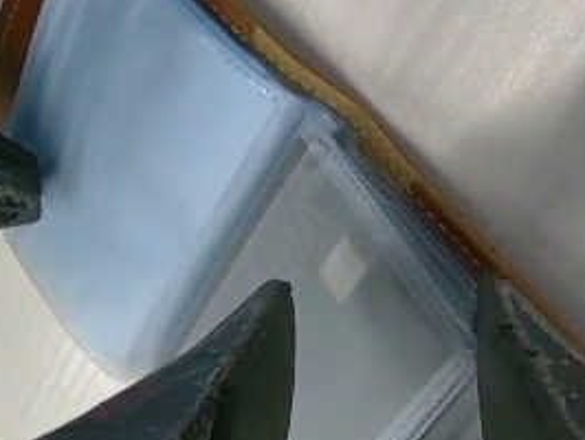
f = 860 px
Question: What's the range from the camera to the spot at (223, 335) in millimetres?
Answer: 118 millimeters

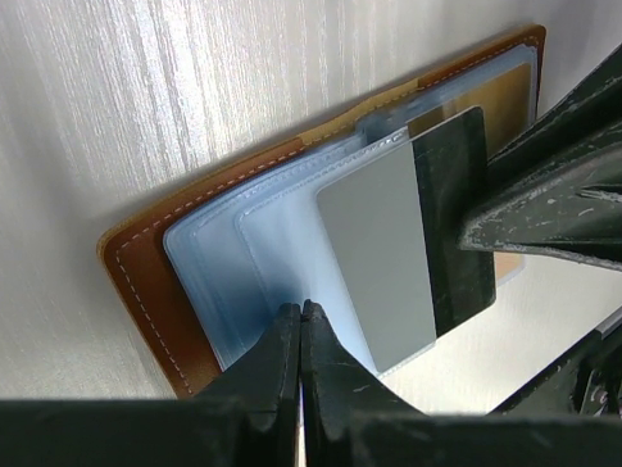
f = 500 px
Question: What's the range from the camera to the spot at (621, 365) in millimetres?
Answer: 370 millimeters

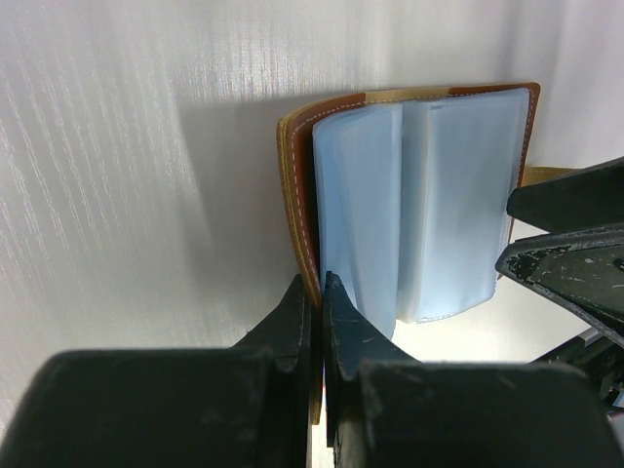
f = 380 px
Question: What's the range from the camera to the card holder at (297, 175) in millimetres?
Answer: 103 millimeters

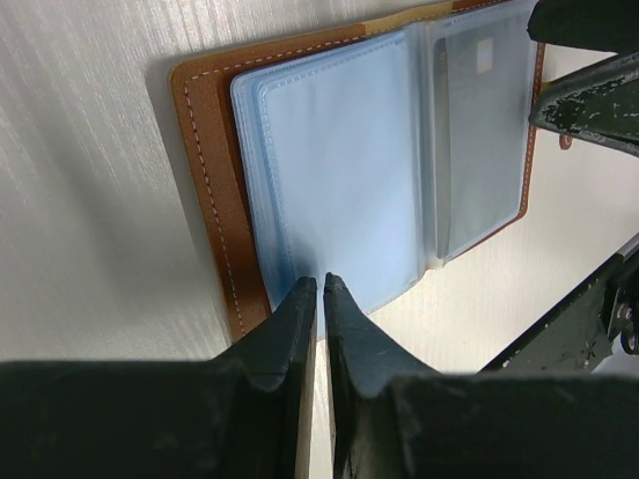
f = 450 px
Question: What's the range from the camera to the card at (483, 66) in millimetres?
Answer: 159 millimeters

